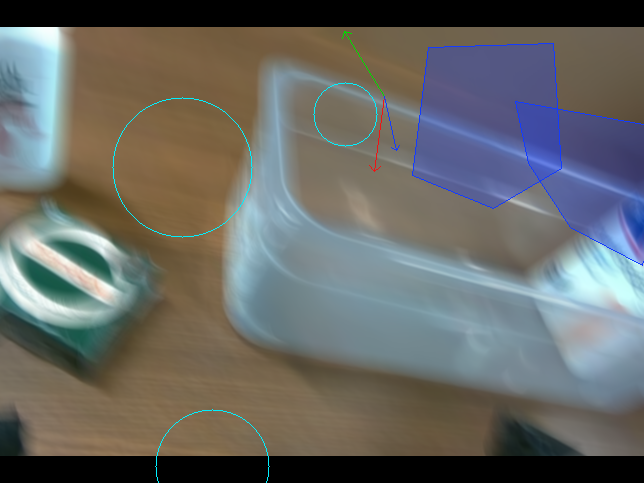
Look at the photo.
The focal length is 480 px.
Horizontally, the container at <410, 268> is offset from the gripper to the right.
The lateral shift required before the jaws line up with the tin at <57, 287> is 9.1 centimetres to the left.
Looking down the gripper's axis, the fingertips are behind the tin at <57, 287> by 11.9 centimetres.
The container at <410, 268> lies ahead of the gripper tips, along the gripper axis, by 11.5 centimetres.
